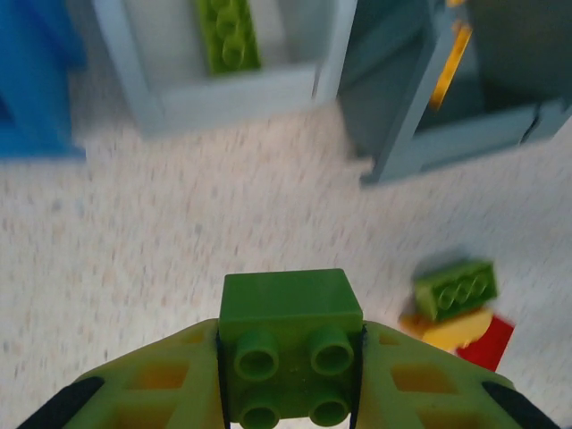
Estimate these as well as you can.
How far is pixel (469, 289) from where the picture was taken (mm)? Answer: 271 mm.
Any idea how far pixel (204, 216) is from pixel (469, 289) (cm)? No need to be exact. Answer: 21 cm.
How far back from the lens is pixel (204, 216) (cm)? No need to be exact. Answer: 23 cm.
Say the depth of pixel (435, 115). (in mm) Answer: 276 mm.
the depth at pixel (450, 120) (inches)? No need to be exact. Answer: 11 in.
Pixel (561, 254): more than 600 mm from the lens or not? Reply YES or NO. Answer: NO.
